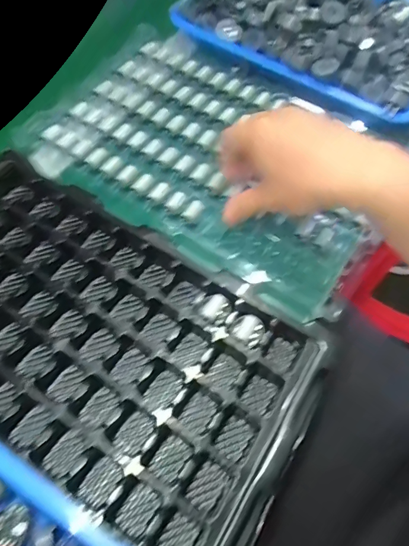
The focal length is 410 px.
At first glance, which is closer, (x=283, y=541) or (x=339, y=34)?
(x=283, y=541)

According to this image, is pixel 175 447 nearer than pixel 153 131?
Yes

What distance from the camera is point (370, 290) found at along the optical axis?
996mm

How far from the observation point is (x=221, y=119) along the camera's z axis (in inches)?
17.76

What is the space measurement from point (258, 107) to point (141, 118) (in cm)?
13.0

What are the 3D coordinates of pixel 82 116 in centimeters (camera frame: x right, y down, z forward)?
(-13.2, -16.8, 44.0)

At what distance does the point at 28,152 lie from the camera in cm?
41.4

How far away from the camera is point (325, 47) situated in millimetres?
443

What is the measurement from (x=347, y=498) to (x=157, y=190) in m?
0.35

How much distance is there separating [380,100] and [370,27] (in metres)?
0.11

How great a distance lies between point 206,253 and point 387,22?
1.155 ft

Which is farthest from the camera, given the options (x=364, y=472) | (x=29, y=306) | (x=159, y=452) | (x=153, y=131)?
(x=153, y=131)

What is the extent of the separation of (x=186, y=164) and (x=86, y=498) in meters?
0.30

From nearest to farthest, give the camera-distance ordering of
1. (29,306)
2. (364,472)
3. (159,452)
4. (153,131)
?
(159,452) < (29,306) < (364,472) < (153,131)

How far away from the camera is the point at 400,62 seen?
1.497ft

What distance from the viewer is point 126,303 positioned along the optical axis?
0.36 meters

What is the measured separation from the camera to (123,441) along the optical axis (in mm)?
303

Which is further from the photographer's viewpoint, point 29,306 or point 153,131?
point 153,131

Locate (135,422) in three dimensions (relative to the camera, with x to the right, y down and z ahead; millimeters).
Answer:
(-53, 114, 312)

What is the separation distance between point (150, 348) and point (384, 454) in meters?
0.26

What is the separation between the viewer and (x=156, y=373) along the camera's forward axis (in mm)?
317

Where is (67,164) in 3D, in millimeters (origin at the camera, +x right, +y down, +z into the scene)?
(-137, -109, 411)

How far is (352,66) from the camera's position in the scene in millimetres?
458
